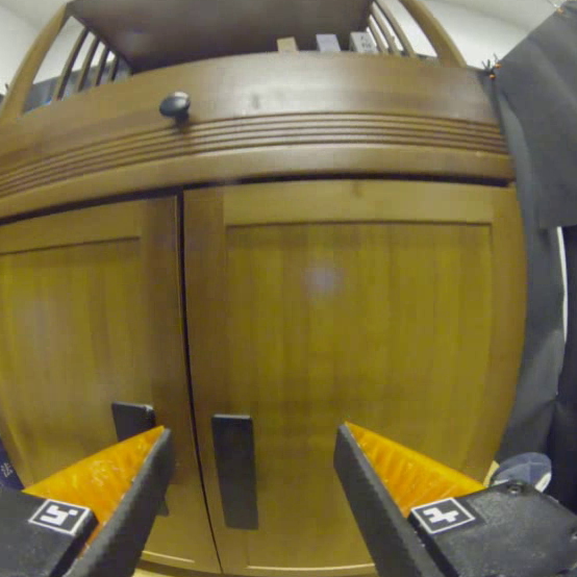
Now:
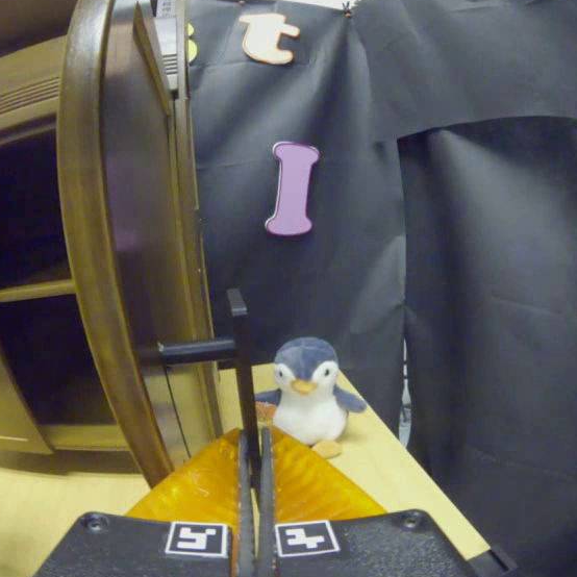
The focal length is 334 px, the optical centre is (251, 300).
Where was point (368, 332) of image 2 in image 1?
[518, 427]
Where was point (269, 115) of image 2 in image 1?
hidden
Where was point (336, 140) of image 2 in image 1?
hidden
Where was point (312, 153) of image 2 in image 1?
hidden
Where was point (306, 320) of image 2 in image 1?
hidden
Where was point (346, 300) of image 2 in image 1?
hidden
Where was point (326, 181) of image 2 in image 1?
hidden
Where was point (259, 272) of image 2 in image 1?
hidden
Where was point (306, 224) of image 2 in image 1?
hidden
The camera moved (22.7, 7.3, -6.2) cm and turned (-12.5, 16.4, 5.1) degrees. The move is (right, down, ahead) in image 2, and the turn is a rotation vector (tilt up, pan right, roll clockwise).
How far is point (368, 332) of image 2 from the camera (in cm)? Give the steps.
Match in image 1: (518, 427)
Lens distortion: too large to triangulate
Depth by eye ≈ 106.5 cm
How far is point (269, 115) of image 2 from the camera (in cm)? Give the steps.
Match in image 1: hidden, so can't triangulate
Depth by eye ≈ 84.9 cm
